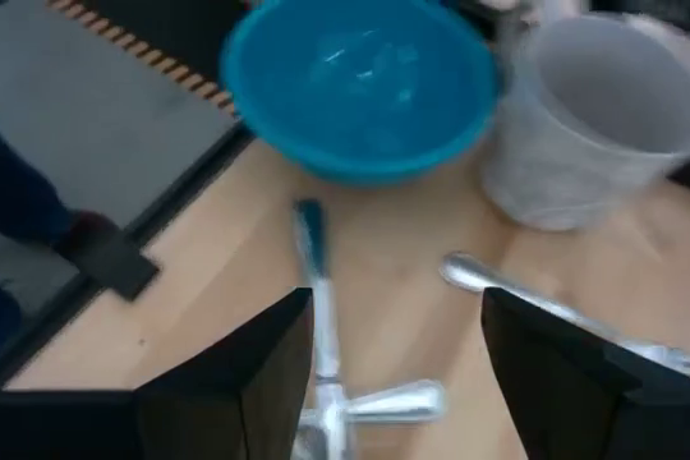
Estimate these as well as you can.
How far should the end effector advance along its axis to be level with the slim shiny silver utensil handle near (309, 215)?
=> For the fingertips to be even with the slim shiny silver utensil handle near (309, 215), the arm must advance 5.5 inches.
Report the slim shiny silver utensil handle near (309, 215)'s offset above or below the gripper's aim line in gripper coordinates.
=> For the arm to point straight at the slim shiny silver utensil handle near (309, 215), its up/down shift in the gripper's own frame is 0.9 inches down.
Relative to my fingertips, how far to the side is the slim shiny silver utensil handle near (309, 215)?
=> Centering the tool tip on the slim shiny silver utensil handle near (309, 215) calls for a sideways translation of 1.6 inches left.
